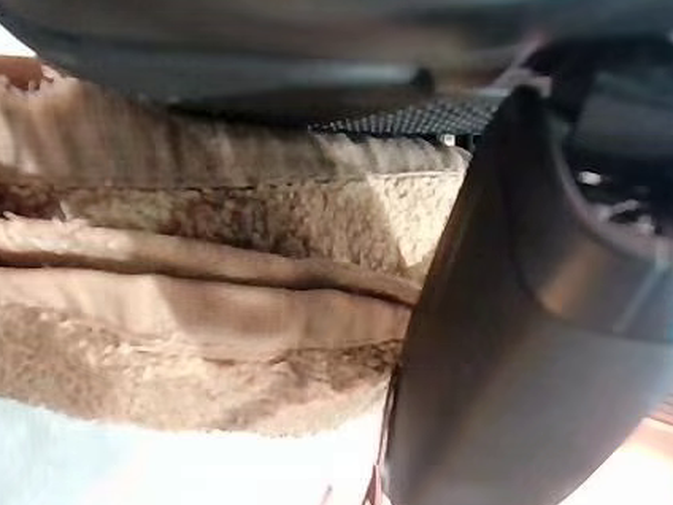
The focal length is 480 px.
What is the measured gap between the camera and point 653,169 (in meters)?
0.055

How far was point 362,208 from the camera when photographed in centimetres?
8.9

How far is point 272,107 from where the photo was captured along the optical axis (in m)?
0.073

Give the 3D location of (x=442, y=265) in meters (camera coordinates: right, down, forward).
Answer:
(0.016, 0.002, 0.071)

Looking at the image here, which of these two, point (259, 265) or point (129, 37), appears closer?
point (129, 37)

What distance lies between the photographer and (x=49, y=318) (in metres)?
0.087

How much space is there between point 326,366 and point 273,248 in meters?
0.023

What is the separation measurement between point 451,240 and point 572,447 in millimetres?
35

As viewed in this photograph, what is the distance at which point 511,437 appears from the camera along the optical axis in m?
0.070

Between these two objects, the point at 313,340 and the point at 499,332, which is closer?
the point at 499,332

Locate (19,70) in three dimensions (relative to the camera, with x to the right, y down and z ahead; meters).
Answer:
(-0.051, -0.030, 0.085)

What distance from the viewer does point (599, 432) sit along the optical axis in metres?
0.065

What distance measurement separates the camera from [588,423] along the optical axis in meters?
0.064

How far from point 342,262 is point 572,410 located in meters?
0.045

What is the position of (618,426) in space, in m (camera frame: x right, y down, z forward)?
(0.040, 0.025, 0.064)

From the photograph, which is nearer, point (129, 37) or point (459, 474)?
point (129, 37)

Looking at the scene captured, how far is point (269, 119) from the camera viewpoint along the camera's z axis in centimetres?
7.7

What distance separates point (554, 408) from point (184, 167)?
66 mm

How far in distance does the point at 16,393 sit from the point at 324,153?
68 millimetres

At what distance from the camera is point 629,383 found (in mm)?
58
